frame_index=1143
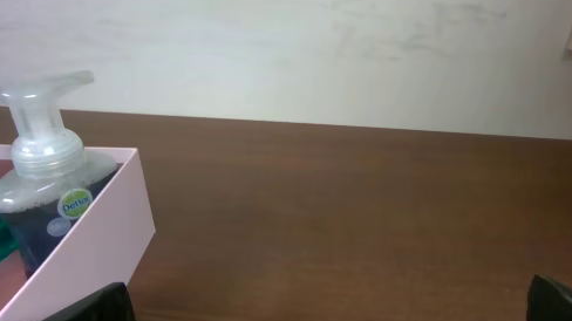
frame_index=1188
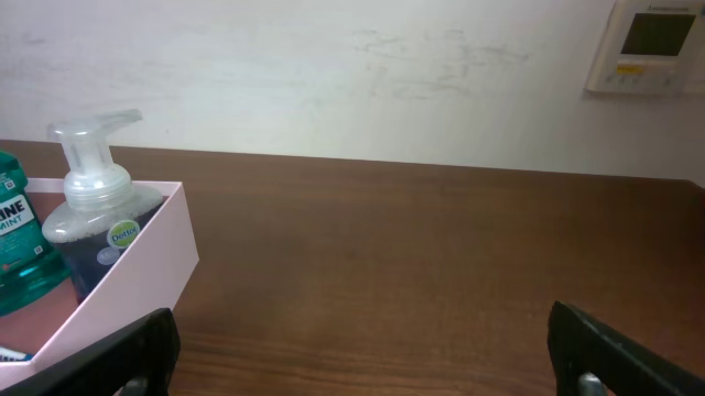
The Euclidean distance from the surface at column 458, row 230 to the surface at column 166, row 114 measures 51.9 cm.
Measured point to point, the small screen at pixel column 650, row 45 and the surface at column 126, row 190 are 66.6 cm apart.
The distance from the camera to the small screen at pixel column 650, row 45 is 49.5 cm.
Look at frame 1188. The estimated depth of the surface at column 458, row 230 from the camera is 45.0 cm.
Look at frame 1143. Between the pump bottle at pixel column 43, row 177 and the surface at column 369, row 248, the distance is 27.3 cm.
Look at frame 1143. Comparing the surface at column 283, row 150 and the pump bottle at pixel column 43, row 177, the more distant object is the surface at column 283, row 150.
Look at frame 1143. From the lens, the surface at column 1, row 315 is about 19.2 cm away.
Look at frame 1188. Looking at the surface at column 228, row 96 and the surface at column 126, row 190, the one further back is the surface at column 228, row 96.
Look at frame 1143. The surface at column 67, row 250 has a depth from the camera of 24.2 cm.
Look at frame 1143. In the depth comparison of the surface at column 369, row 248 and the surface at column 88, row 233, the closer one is the surface at column 88, row 233.
